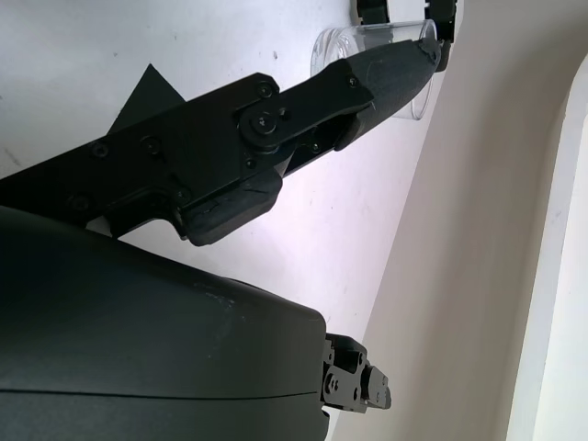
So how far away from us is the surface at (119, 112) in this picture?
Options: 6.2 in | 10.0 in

6.2 in

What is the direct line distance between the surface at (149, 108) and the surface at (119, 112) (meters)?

0.014 m

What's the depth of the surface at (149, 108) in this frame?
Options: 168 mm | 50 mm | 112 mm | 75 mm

168 mm

